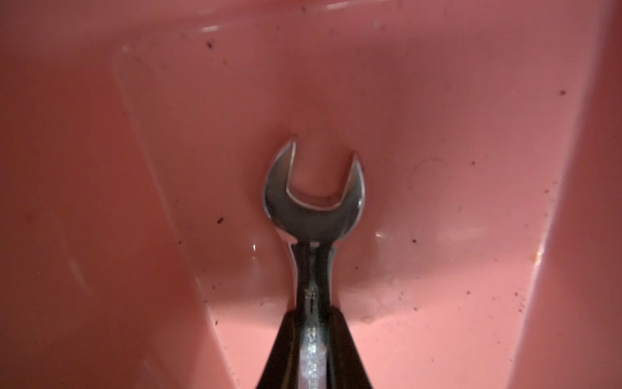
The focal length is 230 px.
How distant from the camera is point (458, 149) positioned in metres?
0.07

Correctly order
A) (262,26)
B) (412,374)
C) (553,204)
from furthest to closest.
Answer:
(412,374) → (553,204) → (262,26)

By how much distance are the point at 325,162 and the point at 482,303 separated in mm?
86

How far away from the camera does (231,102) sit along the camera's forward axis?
0.218ft

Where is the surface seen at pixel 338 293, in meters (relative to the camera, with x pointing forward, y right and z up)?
(0.092, 0.011, -0.037)

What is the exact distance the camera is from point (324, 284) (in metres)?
0.09

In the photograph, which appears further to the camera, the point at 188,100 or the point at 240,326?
the point at 240,326

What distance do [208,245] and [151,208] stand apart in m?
0.02

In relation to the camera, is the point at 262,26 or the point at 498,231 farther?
the point at 498,231

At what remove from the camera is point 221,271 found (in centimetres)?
8.6

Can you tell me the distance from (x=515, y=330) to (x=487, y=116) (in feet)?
0.30

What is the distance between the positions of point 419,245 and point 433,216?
11 mm

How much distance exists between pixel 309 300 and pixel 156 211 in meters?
0.06

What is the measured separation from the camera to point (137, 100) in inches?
2.55

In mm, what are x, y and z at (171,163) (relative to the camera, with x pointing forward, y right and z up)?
(73, -45, 9)

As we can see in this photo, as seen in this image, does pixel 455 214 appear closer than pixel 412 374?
Yes

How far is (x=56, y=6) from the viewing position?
5.1cm

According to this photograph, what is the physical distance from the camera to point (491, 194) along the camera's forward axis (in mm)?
79

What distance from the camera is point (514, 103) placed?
0.07 metres

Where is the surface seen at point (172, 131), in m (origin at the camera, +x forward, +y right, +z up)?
(0.069, -0.042, 0.018)

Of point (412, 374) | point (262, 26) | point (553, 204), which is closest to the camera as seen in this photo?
point (262, 26)

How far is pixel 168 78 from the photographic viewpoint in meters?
0.06

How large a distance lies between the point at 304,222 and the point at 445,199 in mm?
49
